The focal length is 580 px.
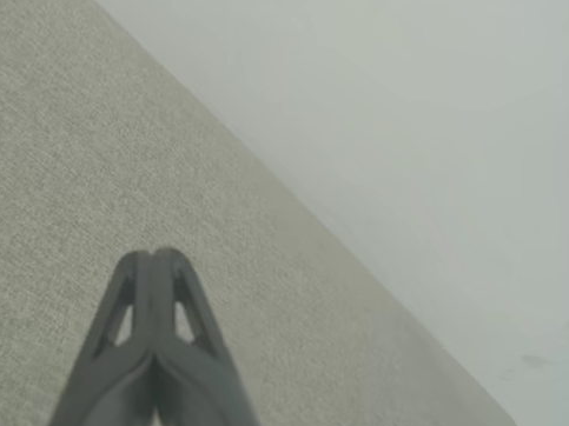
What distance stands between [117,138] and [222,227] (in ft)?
0.269

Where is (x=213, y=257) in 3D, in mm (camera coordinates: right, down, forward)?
(-39, 24, 315)

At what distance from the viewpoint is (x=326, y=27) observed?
1.983 ft

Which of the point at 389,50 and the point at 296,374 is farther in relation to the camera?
the point at 389,50

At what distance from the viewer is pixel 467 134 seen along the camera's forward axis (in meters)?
0.687

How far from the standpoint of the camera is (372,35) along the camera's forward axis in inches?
24.12

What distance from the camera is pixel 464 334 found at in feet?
2.888

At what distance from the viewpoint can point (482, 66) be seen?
0.640 meters

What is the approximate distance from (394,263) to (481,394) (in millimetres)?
232

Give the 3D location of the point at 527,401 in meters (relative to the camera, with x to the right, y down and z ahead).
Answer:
(0.376, 0.297, 0.979)

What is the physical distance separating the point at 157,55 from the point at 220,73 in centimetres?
7.0

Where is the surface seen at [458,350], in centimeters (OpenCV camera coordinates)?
(24.9, 20.0, 89.8)

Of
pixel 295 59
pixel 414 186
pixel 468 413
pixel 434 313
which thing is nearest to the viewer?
pixel 468 413

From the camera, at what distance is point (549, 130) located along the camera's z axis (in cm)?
69.0

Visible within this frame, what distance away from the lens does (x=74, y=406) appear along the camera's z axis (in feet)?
0.225

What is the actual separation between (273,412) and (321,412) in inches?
1.77

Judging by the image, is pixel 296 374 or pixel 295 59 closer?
pixel 296 374

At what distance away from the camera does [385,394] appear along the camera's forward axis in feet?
1.327

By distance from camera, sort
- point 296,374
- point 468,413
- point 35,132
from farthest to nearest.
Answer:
1. point 468,413
2. point 296,374
3. point 35,132

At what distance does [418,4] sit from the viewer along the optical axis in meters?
0.598

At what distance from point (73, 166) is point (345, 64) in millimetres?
424

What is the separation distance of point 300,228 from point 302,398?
0.165m

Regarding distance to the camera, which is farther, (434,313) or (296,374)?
(434,313)
